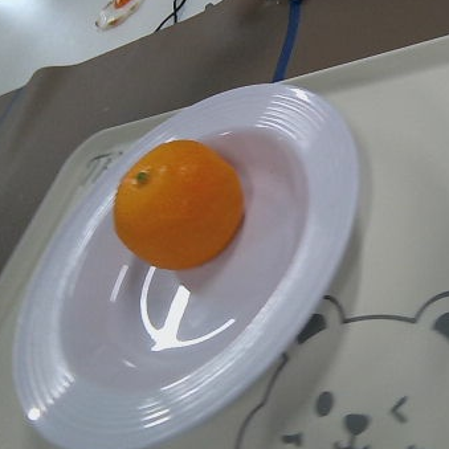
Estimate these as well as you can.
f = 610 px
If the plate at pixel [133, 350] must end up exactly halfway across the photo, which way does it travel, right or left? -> Right.
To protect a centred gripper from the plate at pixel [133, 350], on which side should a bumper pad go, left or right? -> Left.
